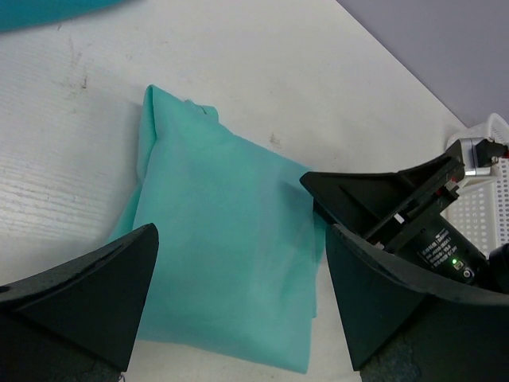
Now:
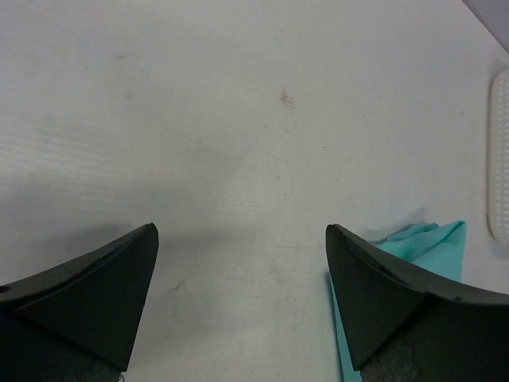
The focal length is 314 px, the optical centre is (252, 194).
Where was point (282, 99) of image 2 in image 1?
[271, 141]
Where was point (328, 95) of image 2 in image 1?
[307, 141]
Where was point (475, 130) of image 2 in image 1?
hidden
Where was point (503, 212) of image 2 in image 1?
hidden
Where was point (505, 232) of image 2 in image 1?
hidden
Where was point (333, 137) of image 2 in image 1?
hidden
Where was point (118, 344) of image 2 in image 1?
on the gripper
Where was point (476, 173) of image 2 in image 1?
hidden
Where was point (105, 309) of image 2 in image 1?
on the gripper
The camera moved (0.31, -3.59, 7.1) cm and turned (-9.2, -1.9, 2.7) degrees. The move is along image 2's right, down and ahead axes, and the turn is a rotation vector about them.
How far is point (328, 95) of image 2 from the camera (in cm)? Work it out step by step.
In image 1: (307, 141)
Lens distortion: small
Without the rotation = (307, 141) rotated by (9.2, 1.9, -2.7) degrees = (316, 84)
Parallax in x = 316 - 328 = -12 px
Pixels from centre = 316 - 252 = 64 px
Depth = (focal length × move right - pixels from centre × move ahead) / parallax = (314 × 0.31 - 64 × 7.1) / (-12) = (97.34 - 454.4) / (-12) = -357.06 / (-12) = 29.8 cm
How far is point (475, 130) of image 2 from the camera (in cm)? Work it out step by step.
In image 1: hidden, so can't triangulate
Depth ≈ 50.8 cm
